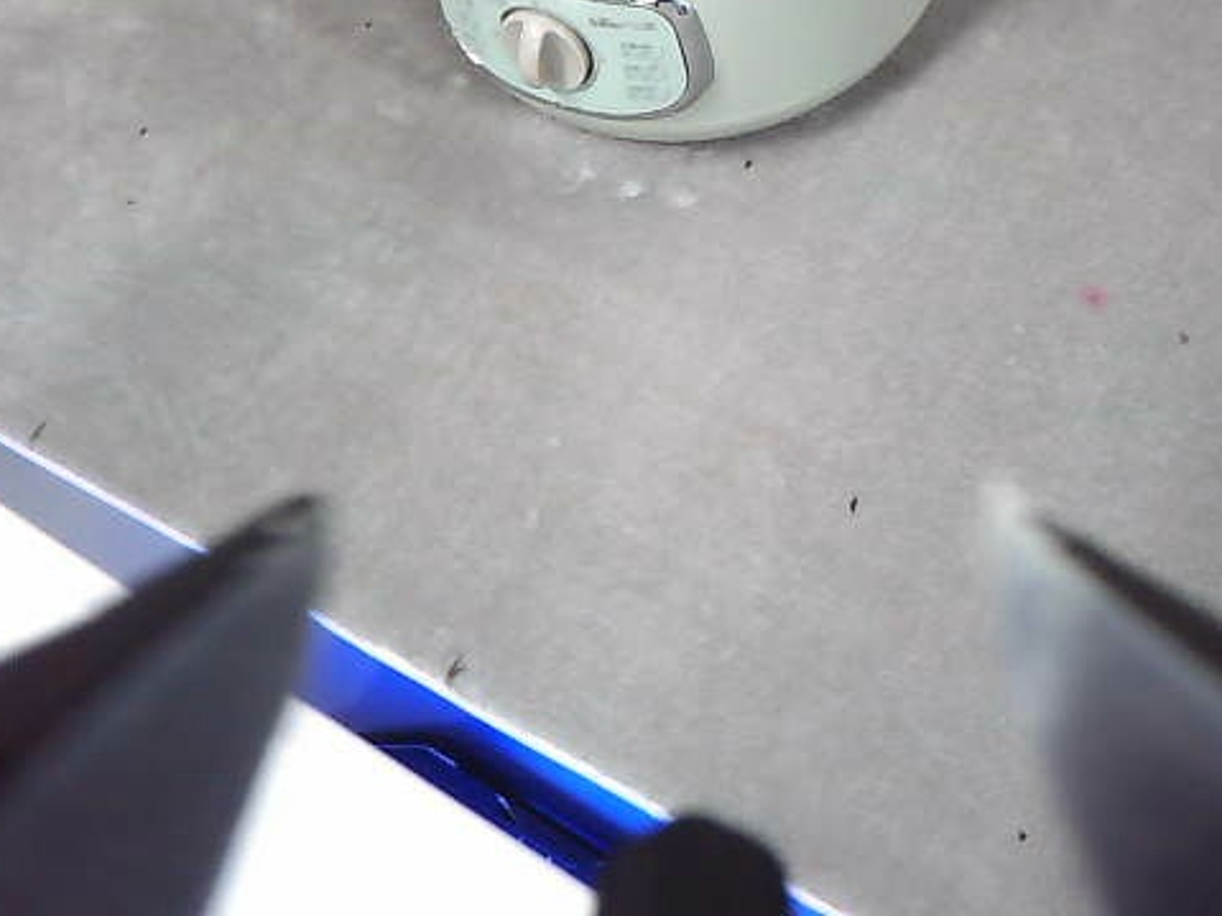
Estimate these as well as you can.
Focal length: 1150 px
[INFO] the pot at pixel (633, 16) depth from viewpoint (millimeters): 428
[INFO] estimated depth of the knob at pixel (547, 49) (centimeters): 44.6
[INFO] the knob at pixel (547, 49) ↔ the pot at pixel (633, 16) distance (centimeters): 4.0
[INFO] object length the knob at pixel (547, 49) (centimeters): 3.7
